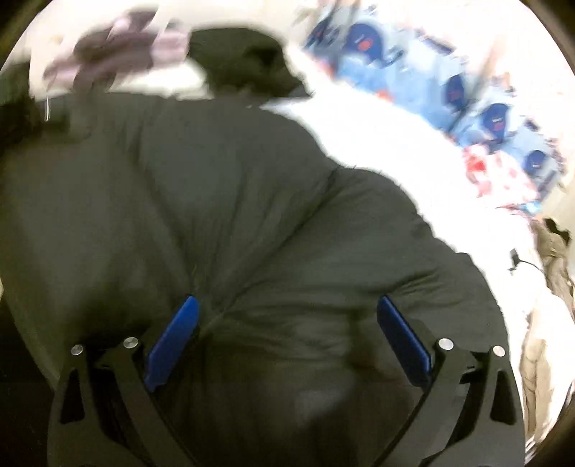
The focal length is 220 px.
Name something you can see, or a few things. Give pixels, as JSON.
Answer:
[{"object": "large dark padded coat", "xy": [223, 201]}, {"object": "white bed", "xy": [377, 144]}]

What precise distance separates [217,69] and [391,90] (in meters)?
0.778

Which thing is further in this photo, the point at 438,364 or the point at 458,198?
the point at 458,198

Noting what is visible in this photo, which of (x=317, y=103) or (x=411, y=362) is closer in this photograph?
(x=411, y=362)

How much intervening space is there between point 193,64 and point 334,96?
0.461m

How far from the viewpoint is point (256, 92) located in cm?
52.2

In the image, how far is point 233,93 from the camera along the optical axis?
50.0 cm

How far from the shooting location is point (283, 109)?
1.724ft

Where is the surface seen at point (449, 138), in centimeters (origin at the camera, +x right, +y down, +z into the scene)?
(66.9, -38.9, 65.6)

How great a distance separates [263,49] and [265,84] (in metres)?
0.184

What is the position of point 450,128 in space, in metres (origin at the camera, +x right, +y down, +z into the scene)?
(0.753, -0.481, 0.714)

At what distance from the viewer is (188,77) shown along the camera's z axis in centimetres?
46.4

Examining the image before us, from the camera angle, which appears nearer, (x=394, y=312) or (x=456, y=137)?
(x=394, y=312)

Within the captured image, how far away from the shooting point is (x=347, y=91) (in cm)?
69.1

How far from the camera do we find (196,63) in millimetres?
449

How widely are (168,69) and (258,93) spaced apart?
26.9 centimetres

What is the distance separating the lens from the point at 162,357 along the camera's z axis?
6.4 cm

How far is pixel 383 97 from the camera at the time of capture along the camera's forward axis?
2.595 feet
